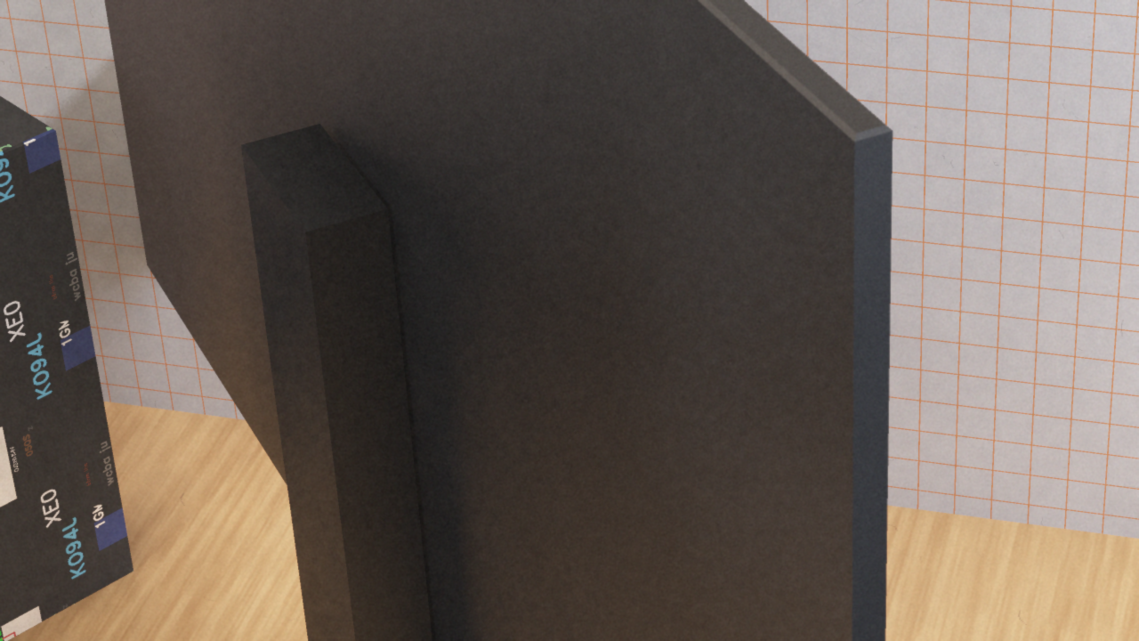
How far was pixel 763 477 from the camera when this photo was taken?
606 mm

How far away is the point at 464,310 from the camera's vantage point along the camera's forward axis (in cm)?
77.4

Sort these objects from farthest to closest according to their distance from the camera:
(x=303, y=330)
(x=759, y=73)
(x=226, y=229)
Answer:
(x=226, y=229), (x=303, y=330), (x=759, y=73)

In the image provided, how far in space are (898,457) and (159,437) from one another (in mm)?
312

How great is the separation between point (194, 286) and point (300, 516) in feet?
0.68

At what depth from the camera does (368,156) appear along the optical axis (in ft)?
2.68

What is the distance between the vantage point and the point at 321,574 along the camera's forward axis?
0.90m

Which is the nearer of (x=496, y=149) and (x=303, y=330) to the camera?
(x=496, y=149)

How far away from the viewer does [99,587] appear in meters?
1.12

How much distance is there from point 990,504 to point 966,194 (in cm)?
14.2

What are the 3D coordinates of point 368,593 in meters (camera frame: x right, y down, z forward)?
(-0.062, 0.084, 0.879)

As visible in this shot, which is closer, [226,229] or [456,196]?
[456,196]

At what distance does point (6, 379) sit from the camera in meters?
1.04

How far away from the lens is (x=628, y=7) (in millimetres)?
602

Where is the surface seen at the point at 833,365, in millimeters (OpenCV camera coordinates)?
(51, 9, 556)

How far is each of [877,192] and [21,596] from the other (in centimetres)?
63.7

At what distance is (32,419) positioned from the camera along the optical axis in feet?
3.48

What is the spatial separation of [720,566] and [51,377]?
47.2 centimetres

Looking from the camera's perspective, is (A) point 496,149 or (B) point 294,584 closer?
(A) point 496,149

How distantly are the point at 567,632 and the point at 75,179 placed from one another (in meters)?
0.46

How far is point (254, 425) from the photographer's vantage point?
3.488ft

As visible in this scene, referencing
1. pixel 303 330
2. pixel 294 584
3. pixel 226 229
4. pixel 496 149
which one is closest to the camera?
pixel 496 149

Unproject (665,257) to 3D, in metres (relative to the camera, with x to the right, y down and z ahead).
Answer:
(0.021, -0.014, 0.623)
